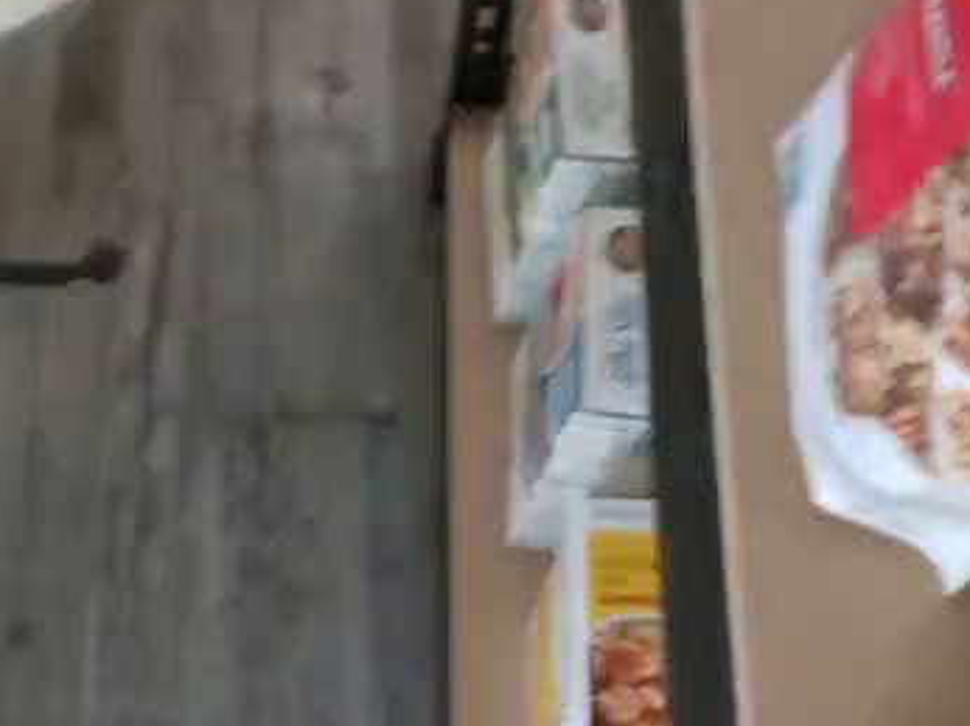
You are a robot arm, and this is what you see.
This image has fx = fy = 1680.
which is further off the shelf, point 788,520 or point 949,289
point 949,289
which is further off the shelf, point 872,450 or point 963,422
point 963,422
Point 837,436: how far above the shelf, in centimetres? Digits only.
2.2
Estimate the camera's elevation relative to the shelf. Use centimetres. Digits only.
33.4
